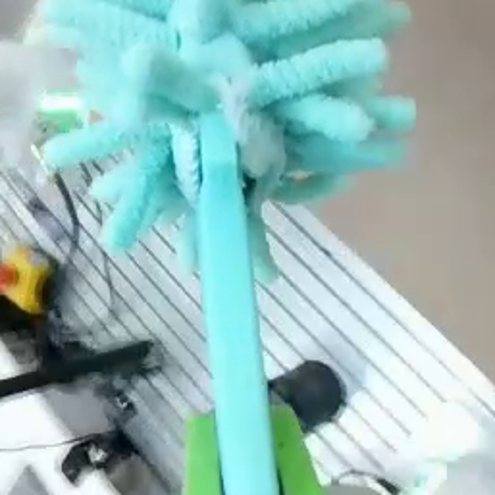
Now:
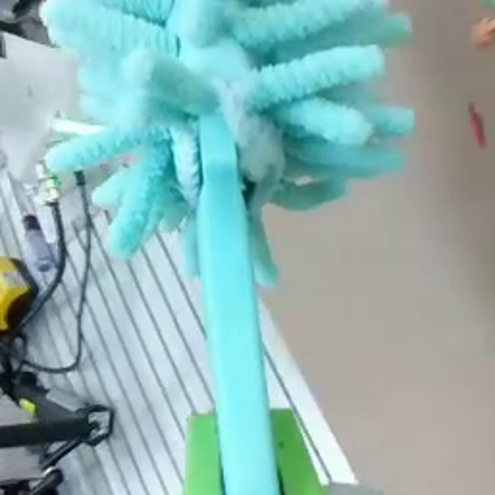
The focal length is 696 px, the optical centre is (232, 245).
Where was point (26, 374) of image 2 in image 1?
[68, 344]
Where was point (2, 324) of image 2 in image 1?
[35, 303]
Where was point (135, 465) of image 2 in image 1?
[197, 386]
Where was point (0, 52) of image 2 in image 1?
out of view
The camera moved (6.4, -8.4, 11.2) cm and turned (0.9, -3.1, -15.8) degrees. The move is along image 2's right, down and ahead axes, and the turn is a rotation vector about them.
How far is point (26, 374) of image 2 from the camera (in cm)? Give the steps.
Match in image 1: (68, 344)
Lens distortion: too large to triangulate
Depth by eye ≈ 93.4 cm
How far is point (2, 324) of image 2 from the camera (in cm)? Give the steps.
Match in image 1: (35, 303)
Lens distortion: too large to triangulate
Depth by eye ≈ 93.3 cm
